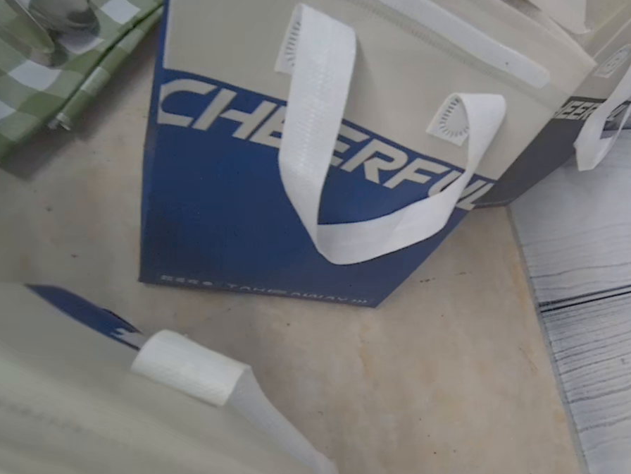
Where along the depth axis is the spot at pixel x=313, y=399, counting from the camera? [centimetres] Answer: 38.6 centimetres.
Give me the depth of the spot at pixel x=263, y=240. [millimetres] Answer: 340 millimetres.
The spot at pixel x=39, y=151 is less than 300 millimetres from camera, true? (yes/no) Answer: No.
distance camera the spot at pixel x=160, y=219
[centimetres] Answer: 31.7 centimetres.
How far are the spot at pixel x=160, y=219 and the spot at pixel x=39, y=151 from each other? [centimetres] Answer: 13.3 centimetres.
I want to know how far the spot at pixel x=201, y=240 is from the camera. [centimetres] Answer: 33.5 centimetres.
